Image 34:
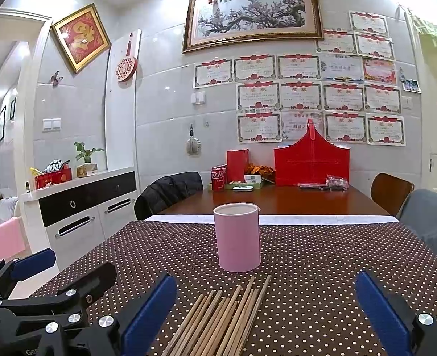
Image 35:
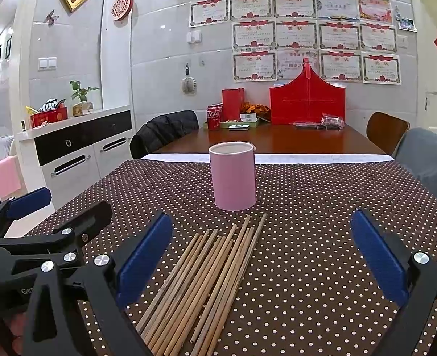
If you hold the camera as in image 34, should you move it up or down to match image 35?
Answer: down
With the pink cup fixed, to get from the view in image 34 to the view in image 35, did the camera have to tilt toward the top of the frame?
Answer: no
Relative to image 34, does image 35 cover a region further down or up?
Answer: down
